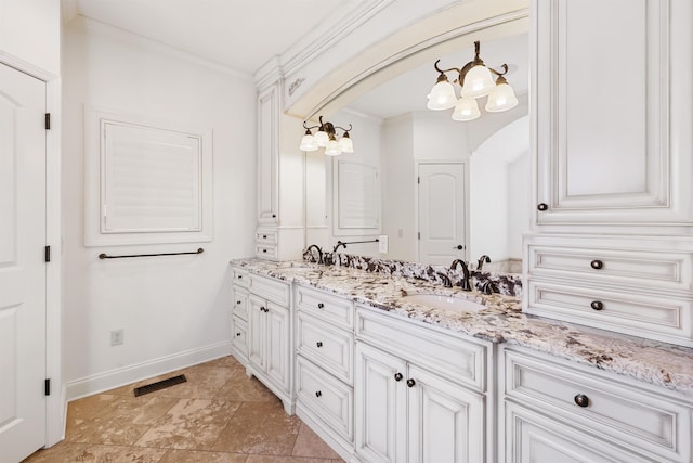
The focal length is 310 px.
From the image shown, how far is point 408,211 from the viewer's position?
213 centimetres

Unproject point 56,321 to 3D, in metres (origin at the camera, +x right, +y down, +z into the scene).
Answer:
(-1.63, 0.51, 1.75)

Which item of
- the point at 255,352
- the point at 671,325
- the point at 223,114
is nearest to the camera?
the point at 671,325

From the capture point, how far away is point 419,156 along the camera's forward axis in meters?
2.08

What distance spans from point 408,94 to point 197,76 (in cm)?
189

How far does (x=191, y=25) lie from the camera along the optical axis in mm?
2309

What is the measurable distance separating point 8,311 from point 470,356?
2190 millimetres

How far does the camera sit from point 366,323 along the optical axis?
148cm

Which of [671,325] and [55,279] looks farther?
[55,279]

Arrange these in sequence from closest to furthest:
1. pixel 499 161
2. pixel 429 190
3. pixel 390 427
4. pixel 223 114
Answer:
pixel 390 427 → pixel 499 161 → pixel 429 190 → pixel 223 114

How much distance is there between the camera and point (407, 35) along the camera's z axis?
176cm

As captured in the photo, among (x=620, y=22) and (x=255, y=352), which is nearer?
(x=620, y=22)

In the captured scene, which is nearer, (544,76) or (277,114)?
(544,76)

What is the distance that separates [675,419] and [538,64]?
1.11m

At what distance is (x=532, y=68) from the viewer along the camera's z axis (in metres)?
1.14

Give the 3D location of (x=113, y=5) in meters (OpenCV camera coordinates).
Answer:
(-1.58, -1.53, 2.11)

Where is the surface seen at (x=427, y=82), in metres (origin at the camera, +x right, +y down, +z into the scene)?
(0.53, -0.98, 2.06)

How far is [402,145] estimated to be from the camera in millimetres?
2201

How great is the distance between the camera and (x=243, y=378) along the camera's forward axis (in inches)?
98.5

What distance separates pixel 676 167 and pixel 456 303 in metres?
0.94

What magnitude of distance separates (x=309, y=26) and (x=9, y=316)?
252cm

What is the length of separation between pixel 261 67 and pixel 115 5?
111cm

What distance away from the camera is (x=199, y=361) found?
2773 millimetres
